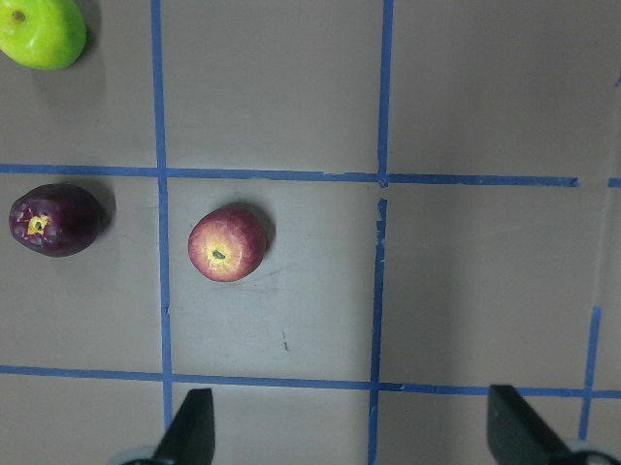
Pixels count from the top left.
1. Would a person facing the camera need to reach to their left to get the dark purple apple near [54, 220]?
no
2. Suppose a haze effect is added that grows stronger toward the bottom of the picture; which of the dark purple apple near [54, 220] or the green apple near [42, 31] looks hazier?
the dark purple apple
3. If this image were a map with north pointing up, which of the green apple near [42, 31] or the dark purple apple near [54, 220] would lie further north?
the green apple
